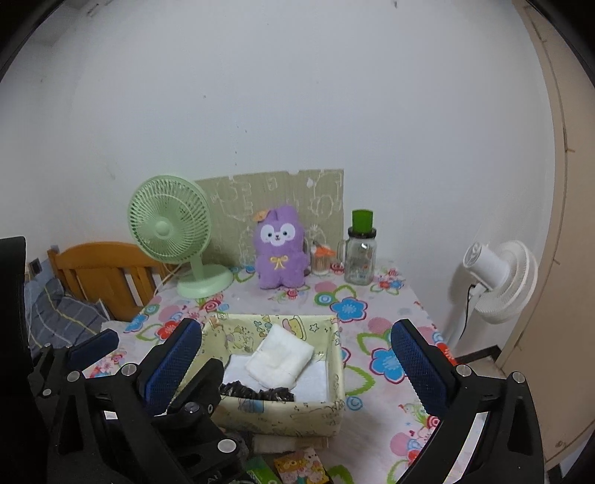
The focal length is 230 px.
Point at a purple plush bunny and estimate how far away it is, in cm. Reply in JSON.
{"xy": [282, 261], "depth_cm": 56.2}
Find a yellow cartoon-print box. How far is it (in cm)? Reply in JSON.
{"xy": [228, 335], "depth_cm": 34.6}
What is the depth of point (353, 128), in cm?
54.3
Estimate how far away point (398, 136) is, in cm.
54.1
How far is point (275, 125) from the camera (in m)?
0.547
